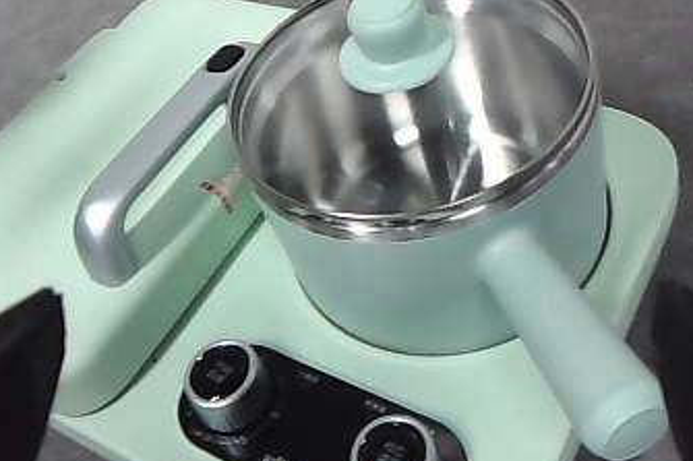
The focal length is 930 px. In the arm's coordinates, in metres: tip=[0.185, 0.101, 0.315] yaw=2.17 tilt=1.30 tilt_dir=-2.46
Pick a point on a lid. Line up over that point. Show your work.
Lid: pixel (406, 83)
Where the gripper would land: below the picture
Gap right in the picture ~ -0.014 m
Gap up in the picture ~ 0.210 m
Picture right, in the arm's axes = (cos(yaw), sin(yaw)) = (cos(2.17), sin(2.17)) = (-0.564, 0.826)
Picture up, in the arm's axes = (-sin(yaw), cos(yaw)) = (-0.826, -0.564)
Move = gap right * picture right + gap up * picture up = -0.014 * (-0.564, 0.826) + 0.210 * (-0.826, -0.564) = (-0.166, -0.130) m
Target = tip + move = (0.185, 0.101) + (-0.166, -0.130) = (0.019, -0.029) m
Distance to move = sqrt((-0.166)**2 + (-0.130)**2) = 0.211 m
Lined up before moving (within 0.02 m)? 0.211 >= 0.02, so no
